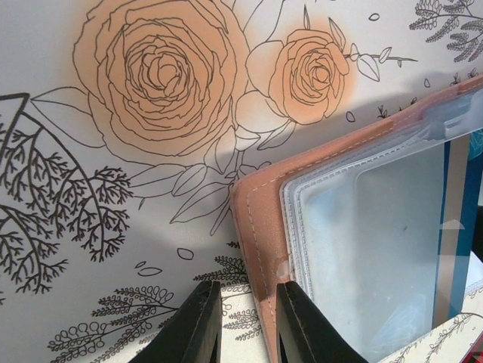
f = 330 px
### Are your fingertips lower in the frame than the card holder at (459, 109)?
Yes.

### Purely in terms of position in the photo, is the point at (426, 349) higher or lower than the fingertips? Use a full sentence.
The point at (426, 349) is lower in the photo.

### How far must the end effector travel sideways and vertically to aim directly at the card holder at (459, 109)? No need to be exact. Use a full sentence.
The planar move that aligns the end effector with the card holder at (459, 109) is 8 centimeters right and 4 centimeters up.

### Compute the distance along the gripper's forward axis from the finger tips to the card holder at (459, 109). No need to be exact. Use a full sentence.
The remaining forward travel before the fingers are even with the card holder at (459, 109) is 5 centimeters.

